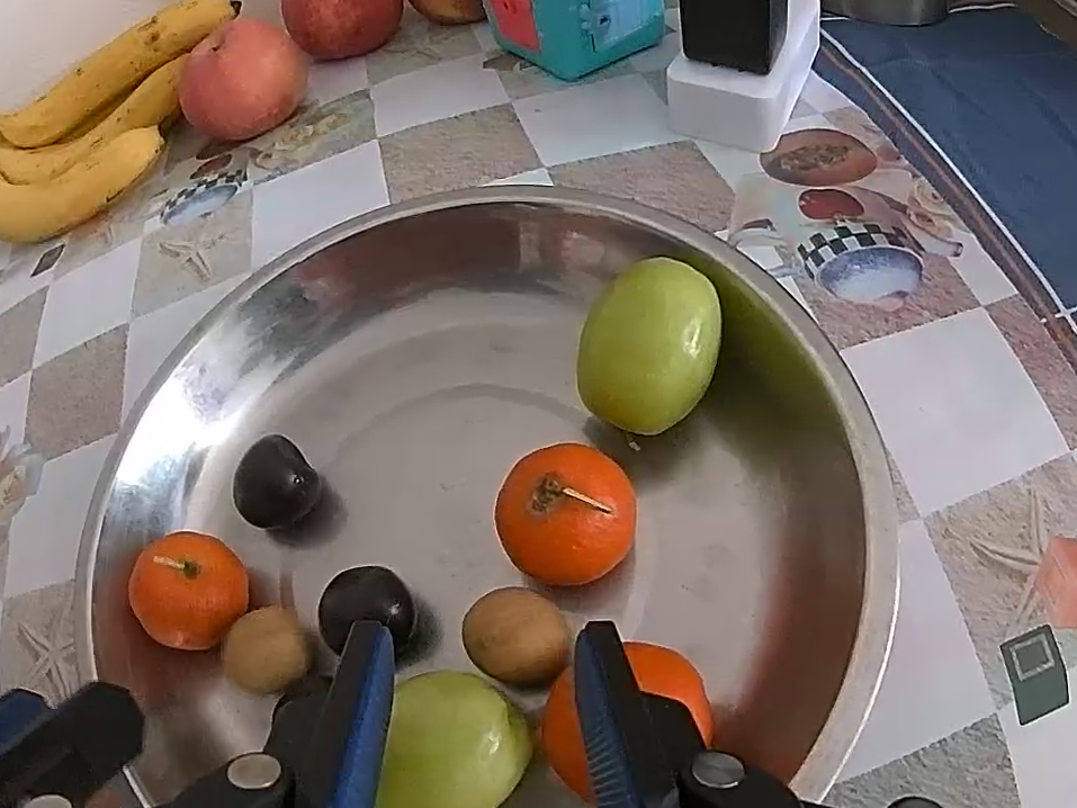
Question: How wide do my fingers need to spread to hold the green fruit at 652,329? (in cm) Roughly is fine.
Answer: That'd be about 4cm.

Question: I need to know which of the green fruit at 652,329 and the steel bowl is farther from the camera.
Answer: The steel bowl, it's more distant.

